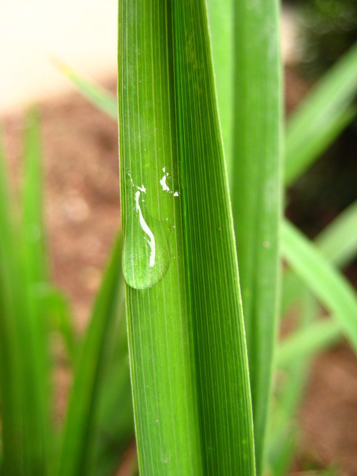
Width-wise, the glossy water film comes in at 0.7 cm.
Seen from the camera, the glossy water film lies at a depth of 9.6 cm.
